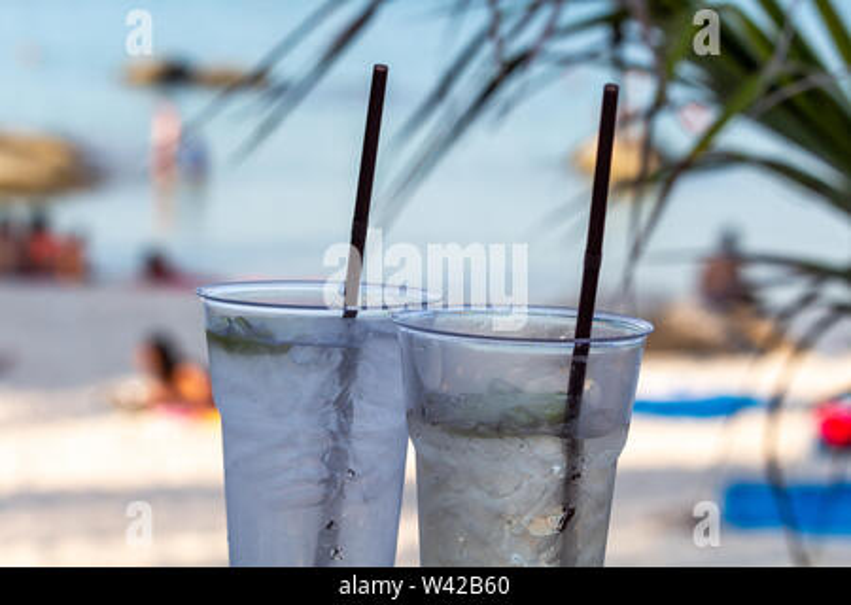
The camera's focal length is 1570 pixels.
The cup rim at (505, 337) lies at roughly 53.4 cm from the camera.
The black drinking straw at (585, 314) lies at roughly 53.5 cm from the camera.
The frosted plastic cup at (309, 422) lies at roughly 56.9 cm from the camera.
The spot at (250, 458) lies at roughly 57.8 cm from the camera.
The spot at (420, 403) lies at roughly 54.9 cm from the camera.
